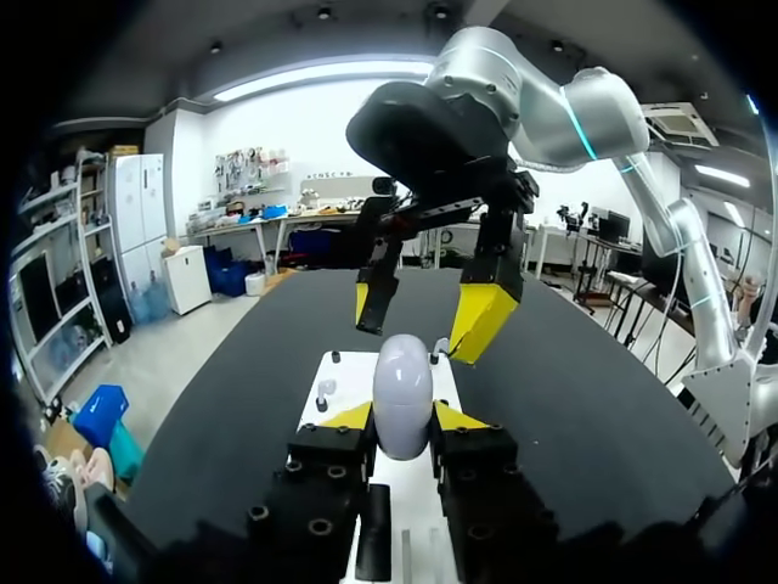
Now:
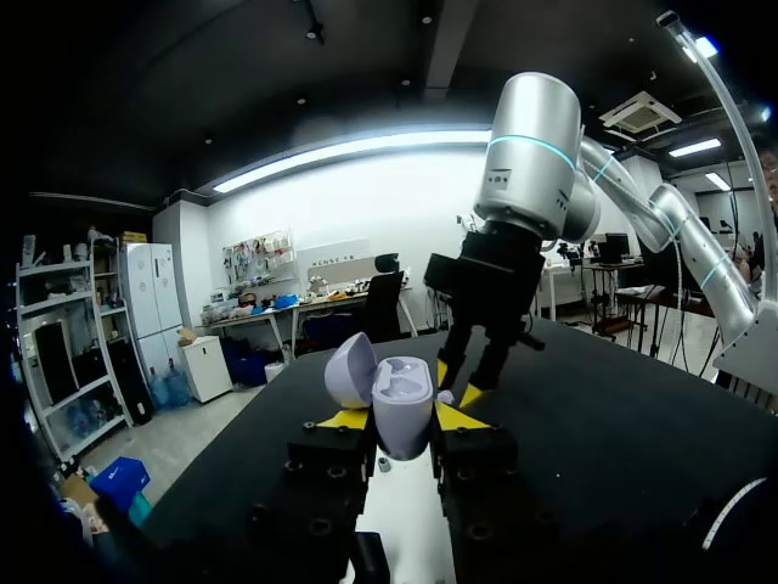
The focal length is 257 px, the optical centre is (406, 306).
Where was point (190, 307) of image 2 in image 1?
[176, 216]
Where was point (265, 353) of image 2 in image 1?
[247, 263]
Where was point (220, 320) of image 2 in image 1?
[205, 229]
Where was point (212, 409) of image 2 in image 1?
[190, 321]
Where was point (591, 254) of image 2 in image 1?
[589, 226]
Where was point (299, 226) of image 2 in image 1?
[299, 138]
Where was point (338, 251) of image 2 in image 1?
[335, 166]
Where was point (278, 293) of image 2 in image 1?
[268, 203]
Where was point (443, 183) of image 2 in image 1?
hidden
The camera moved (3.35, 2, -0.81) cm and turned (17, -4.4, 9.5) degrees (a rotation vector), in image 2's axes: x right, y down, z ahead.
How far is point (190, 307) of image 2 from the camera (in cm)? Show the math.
Match in image 1: (176, 216)
Lens distortion: too large to triangulate
Estimated depth ≈ 246.8 cm
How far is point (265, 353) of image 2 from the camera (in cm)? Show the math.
Match in image 1: (247, 263)
Lens distortion: too large to triangulate
Estimated depth ≈ 257.4 cm
